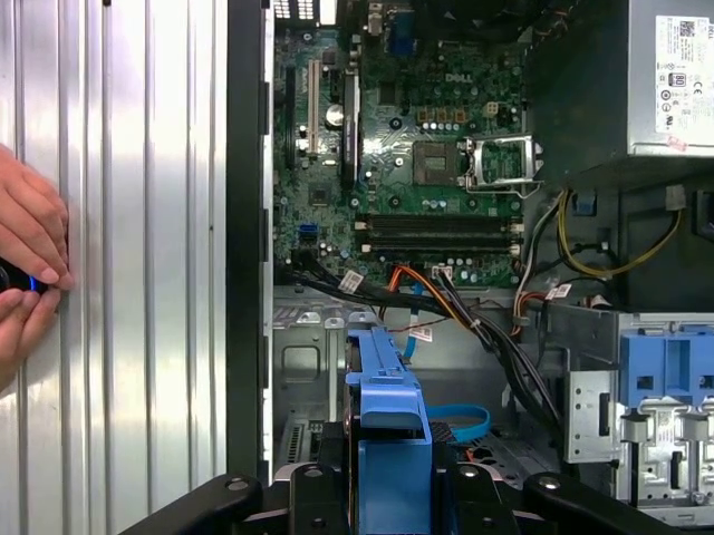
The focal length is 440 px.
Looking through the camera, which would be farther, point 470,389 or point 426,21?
point 470,389

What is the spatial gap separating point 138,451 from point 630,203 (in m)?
0.54

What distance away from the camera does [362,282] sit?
353 millimetres

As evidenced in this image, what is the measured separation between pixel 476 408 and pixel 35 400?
410 mm

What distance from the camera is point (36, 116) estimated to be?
42.0cm

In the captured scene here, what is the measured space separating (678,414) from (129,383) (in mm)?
456

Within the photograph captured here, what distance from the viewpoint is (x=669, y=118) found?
0.963 feet

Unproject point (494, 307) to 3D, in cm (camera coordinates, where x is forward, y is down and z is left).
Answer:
(43.7, 3.4, -13.9)

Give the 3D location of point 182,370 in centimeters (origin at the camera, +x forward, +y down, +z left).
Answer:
(43.1, 9.6, 16.8)

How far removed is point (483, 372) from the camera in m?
0.45

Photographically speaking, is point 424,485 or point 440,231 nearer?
point 424,485

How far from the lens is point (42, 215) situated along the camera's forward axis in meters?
0.39

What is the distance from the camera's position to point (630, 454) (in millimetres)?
293

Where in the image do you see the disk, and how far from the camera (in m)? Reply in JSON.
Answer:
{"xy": [391, 407], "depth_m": 0.128}

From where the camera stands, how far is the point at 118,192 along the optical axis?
16.76 inches

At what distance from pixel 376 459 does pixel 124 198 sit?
39.7cm

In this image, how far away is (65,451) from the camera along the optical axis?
0.42 meters

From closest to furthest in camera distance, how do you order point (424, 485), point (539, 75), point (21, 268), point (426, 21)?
point (424, 485) < point (426, 21) < point (21, 268) < point (539, 75)
